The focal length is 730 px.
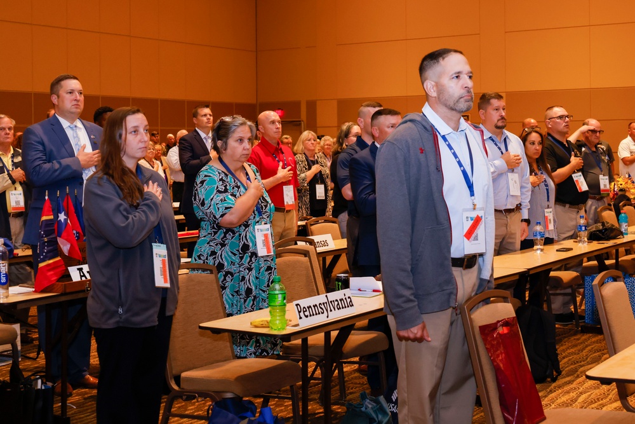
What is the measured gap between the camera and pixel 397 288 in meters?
2.56

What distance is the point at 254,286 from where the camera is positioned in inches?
157

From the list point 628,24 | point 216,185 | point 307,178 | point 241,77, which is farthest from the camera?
point 241,77

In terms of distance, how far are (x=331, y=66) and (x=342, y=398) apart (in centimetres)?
1199

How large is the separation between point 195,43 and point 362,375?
11.6m

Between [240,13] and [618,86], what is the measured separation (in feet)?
26.4

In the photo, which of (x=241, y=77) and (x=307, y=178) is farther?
(x=241, y=77)

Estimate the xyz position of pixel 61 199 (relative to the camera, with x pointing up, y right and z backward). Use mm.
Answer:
(76, -1536, -4383)

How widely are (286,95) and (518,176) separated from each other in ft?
37.5

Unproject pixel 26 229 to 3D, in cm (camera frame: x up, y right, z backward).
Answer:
(-11, -174, -438)

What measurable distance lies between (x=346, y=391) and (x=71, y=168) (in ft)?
7.14

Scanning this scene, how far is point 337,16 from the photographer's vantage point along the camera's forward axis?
606 inches

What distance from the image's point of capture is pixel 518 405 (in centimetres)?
240

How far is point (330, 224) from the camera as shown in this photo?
6371mm

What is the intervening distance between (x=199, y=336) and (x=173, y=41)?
12.2 metres

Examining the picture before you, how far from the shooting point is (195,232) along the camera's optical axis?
661 centimetres

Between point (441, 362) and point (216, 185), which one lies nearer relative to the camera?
point (441, 362)

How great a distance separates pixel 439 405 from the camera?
2.74 m

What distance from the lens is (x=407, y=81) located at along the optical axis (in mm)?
14719

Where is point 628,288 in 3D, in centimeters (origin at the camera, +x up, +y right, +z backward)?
(-54, 218, -511)

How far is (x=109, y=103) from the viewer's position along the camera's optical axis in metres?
13.6

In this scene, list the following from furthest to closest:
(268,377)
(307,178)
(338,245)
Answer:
(307,178), (338,245), (268,377)

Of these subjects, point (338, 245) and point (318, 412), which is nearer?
point (318, 412)
